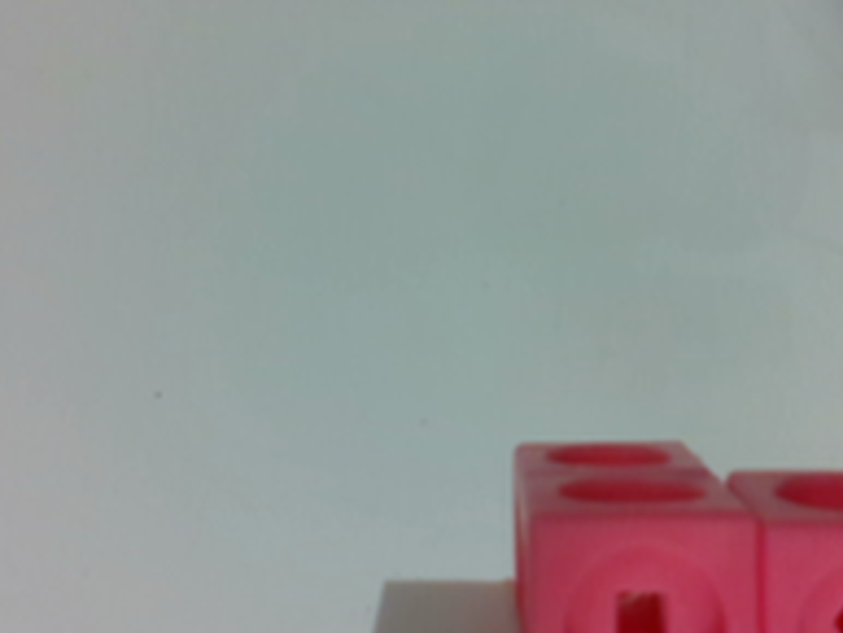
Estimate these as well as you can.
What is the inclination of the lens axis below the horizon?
approximately 84 degrees
